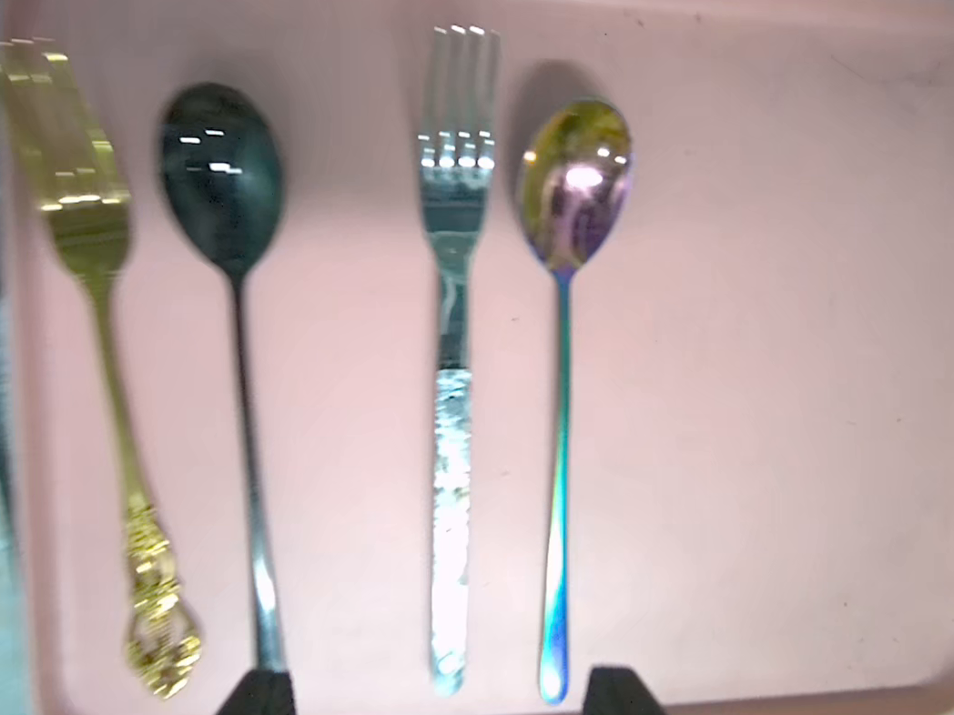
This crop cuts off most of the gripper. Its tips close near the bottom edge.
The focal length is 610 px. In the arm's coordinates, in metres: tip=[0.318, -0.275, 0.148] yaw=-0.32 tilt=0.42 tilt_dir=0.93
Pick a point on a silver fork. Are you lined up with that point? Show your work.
Silver fork: pixel (455, 362)
Spot straight below the gripper: (391, 459)
Error right in the picture ≈ 0.024 m
Error up in the picture ≈ 0.034 m
Picture right, in the arm's axes = (cos(yaw), sin(yaw)) = (cos(-0.32), sin(-0.32)) = (0.949, -0.315)
Picture up, in the arm's axes = (-sin(yaw), cos(yaw)) = (0.315, 0.949)
Move = error right * picture right + error up * picture up = 0.024 * (0.949, -0.315) + 0.034 * (0.315, 0.949) = (0.033, 0.025) m
New position = tip + move = (0.318, -0.275) + (0.033, 0.025) = (0.351, -0.250) m
Length of the move = sqrt(0.033^2 + 0.025^2) = 0.041 m
Lined up (within 0.02 m)? 0.041 >= 0.02, so no
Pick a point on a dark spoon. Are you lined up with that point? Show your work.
Dark spoon: pixel (223, 176)
Spot straight below the gripper: (391, 459)
Error right in the picture ≈ -0.053 m
Error up in the picture ≈ 0.094 m
Picture right, in the arm's axes = (cos(yaw), sin(yaw)) = (cos(-0.32), sin(-0.32)) = (0.949, -0.315)
Picture up, in the arm's axes = (-sin(yaw), cos(yaw)) = (0.315, 0.949)
Move = error right * picture right + error up * picture up = -0.053 * (0.949, -0.315) + 0.094 * (0.315, 0.949) = (-0.021, 0.106) m
New position = tip + move = (0.318, -0.275) + (-0.021, 0.106) = (0.297, -0.169) m
Length of the move = sqrt((-0.021)^2 + 0.106^2) = 0.108 m
Lined up (within 0.02 m)? 0.108 >= 0.02, so no
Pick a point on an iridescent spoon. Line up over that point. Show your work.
Iridescent spoon: pixel (573, 194)
Spot straight below the gripper: (391, 459)
Error right in the picture ≈ 0.064 m
Error up in the picture ≈ 0.091 m
Picture right, in the arm's axes = (cos(yaw), sin(yaw)) = (cos(-0.32), sin(-0.32)) = (0.949, -0.315)
Picture up, in the arm's axes = (-sin(yaw), cos(yaw)) = (0.315, 0.949)
Move = error right * picture right + error up * picture up = 0.064 * (0.949, -0.315) + 0.091 * (0.315, 0.949) = (0.089, 0.066) m
New position = tip + move = (0.318, -0.275) + (0.089, 0.066) = (0.407, -0.209) m
Length of the move = sqrt(0.089^2 + 0.066^2) = 0.111 m
Already lined up (within 0.02 m)? 0.111 >= 0.02, so no
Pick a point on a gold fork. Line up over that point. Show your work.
Gold fork: pixel (77, 176)
Spot straight below the gripper: (391, 459)
Error right in the picture ≈ -0.103 m
Error up in the picture ≈ 0.095 m
Picture right, in the arm's axes = (cos(yaw), sin(yaw)) = (cos(-0.32), sin(-0.32)) = (0.949, -0.315)
Picture up, in the arm's axes = (-sin(yaw), cos(yaw)) = (0.315, 0.949)
Move = error right * picture right + error up * picture up = -0.103 * (0.949, -0.315) + 0.095 * (0.315, 0.949) = (-0.068, 0.123) m
New position = tip + move = (0.318, -0.275) + (-0.068, 0.123) = (0.250, -0.152) m
Length of the move = sqrt((-0.068)^2 + 0.123^2) = 0.141 m
Already lined up (within 0.02 m)? 0.141 >= 0.02, so no
